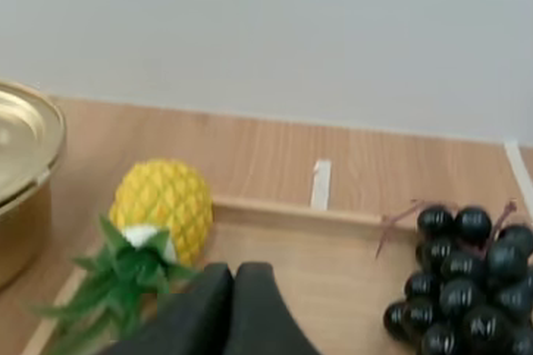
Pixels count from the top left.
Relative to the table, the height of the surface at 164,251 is 5.3 cm.
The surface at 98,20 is 7.8 cm above the table.
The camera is 26.4 cm above the table.
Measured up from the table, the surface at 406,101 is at 3.1 cm.
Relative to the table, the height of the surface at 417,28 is 9.9 cm.
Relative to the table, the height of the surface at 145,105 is 0.0 cm.
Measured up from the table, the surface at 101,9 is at 8.8 cm.
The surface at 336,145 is 0.0 cm above the table.
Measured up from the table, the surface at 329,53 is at 6.9 cm.
